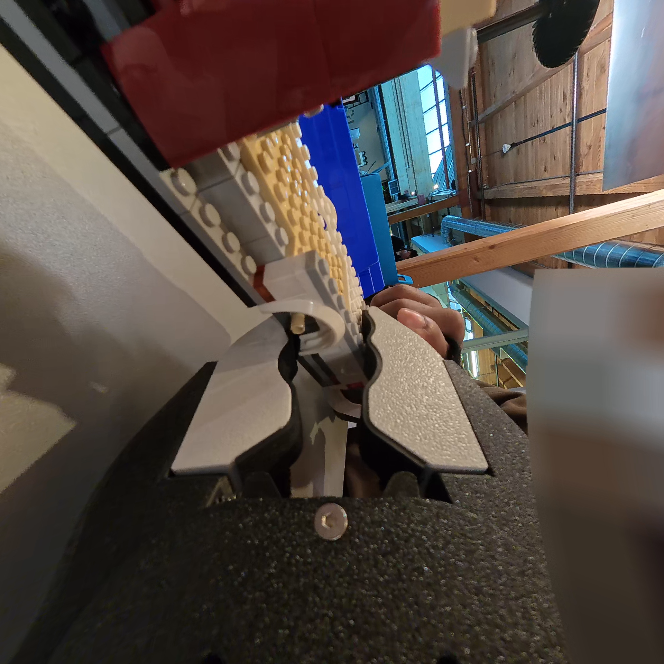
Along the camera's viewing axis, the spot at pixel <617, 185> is 166.9 centimeters out.
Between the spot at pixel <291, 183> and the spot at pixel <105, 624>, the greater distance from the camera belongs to the spot at pixel <291, 183>.
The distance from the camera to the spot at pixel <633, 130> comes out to 155.9 centimeters.
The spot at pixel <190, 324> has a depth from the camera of 14.6 centimeters.
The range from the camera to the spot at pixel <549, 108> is 342.4 centimeters.
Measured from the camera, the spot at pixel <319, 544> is 4.7 centimeters away.
